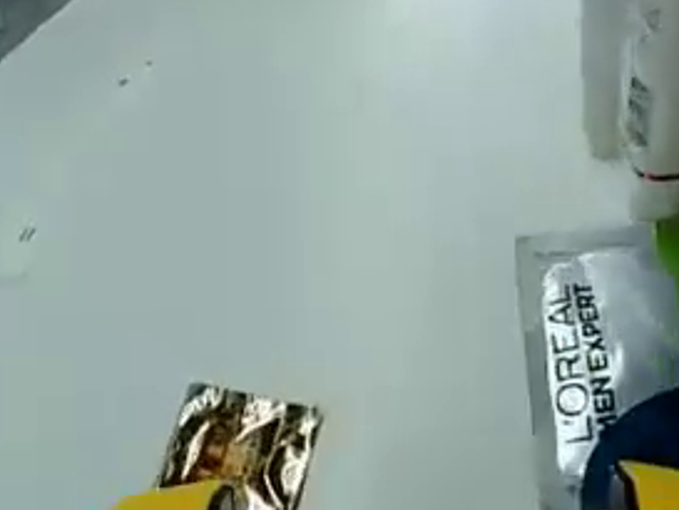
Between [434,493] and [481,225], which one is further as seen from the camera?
[481,225]

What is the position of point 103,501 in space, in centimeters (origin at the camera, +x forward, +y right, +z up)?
(18.9, -10.3, -10.3)

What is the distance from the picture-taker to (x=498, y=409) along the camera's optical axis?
170 mm

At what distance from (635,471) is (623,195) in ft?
0.51

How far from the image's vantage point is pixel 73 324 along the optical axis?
0.26m

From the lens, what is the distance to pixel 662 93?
145mm

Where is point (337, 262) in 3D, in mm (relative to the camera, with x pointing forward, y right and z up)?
(236, -1, -3)

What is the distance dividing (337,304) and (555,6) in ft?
0.95

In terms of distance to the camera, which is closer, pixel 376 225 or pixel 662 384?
pixel 662 384

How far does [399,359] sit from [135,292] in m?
0.15

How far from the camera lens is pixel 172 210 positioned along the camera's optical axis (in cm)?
30.1

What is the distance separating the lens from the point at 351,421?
0.605 feet

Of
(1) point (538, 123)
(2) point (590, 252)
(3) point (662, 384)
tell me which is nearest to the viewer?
(3) point (662, 384)

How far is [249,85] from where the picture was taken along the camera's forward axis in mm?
376

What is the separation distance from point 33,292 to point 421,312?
0.809 feet

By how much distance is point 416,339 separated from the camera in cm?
19.8

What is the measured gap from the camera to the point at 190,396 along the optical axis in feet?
0.70

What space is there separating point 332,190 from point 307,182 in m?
0.02

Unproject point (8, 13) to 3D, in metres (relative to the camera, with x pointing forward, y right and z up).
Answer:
(2.468, -2.055, 1.396)

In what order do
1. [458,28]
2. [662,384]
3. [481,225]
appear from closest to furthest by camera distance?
1. [662,384]
2. [481,225]
3. [458,28]

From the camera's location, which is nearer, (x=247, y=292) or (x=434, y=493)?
(x=434, y=493)

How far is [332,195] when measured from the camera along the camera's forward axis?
267 mm

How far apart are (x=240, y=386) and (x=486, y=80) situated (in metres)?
0.22
